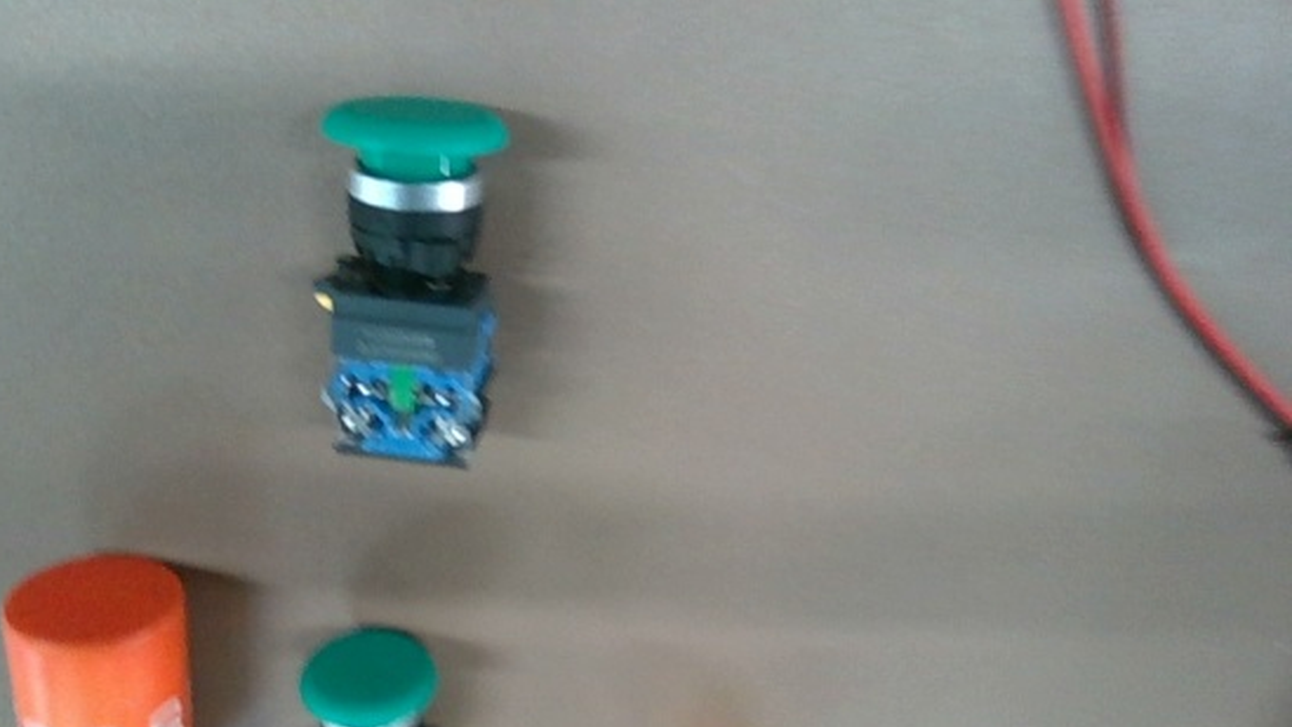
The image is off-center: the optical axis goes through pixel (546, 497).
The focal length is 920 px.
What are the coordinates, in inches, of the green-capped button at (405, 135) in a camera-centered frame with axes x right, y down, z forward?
(-1.1, -2.9, 7.4)
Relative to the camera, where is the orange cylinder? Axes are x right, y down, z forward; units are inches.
(-4.8, 1.4, 9.6)
